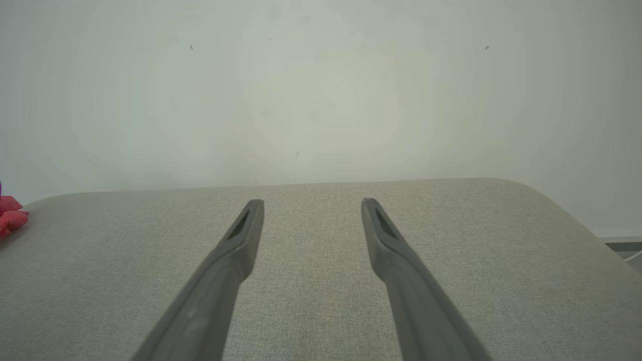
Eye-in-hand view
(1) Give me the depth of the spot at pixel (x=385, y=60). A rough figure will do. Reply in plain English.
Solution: From where the picture was taken, the spot at pixel (x=385, y=60) is about 0.46 m away.
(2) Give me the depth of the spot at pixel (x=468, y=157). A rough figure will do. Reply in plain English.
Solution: From where the picture was taken, the spot at pixel (x=468, y=157) is about 0.54 m away.
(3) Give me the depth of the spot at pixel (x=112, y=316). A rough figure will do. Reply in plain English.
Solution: From where the picture was taken, the spot at pixel (x=112, y=316) is about 0.23 m away.
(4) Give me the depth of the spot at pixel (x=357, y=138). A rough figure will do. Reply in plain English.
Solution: From where the picture was taken, the spot at pixel (x=357, y=138) is about 0.54 m away.
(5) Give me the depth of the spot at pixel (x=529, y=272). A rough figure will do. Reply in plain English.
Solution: From where the picture was taken, the spot at pixel (x=529, y=272) is about 0.24 m away.
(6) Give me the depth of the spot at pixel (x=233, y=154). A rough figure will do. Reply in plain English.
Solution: From where the picture was taken, the spot at pixel (x=233, y=154) is about 0.58 m away.
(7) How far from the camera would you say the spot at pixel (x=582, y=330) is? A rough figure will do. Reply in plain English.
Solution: The photo places the spot at pixel (x=582, y=330) at a depth of 0.19 m.
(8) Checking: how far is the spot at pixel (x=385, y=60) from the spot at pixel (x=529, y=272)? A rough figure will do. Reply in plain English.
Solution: From the spot at pixel (x=385, y=60) to the spot at pixel (x=529, y=272) it is 0.40 m.
